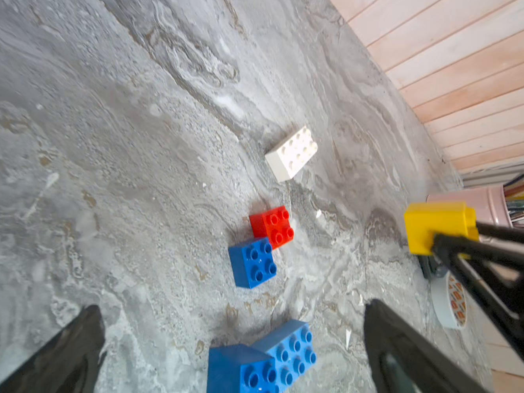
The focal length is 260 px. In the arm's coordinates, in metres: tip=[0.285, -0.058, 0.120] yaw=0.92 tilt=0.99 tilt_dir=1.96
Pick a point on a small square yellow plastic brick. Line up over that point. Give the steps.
Small square yellow plastic brick: at (435, 223)
Going straight down, the gripper lands at: (136, 289)
Offset right in the picture: about 0.175 m
Offset up in the picture: about 0.040 m
Picture right, in the arm's axes = (cos(yaw), sin(yaw)) = (cos(0.92), sin(0.92)) = (0.606, 0.796)
Picture up, in the arm's axes = (-sin(yaw), cos(yaw)) = (-0.796, 0.606)
Move = offset right * picture right + offset up * picture up = 0.175 * (0.606, 0.796) + 0.040 * (-0.796, 0.606) = (0.074, 0.164) m
Goal = tip + move = (0.285, -0.058) + (0.074, 0.164) = (0.359, 0.106) m
Length of the move = sqrt(0.074^2 + 0.164^2) = 0.180 m
Lined up before moving (within 0.02 m)? 0.180 >= 0.02, so no
